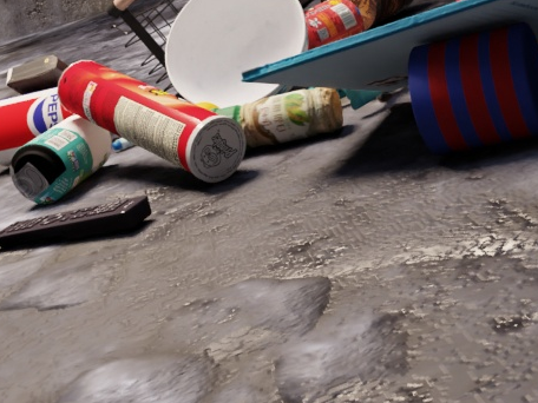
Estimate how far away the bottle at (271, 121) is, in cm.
88.2
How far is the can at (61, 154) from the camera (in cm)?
95.4
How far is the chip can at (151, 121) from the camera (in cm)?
89.5
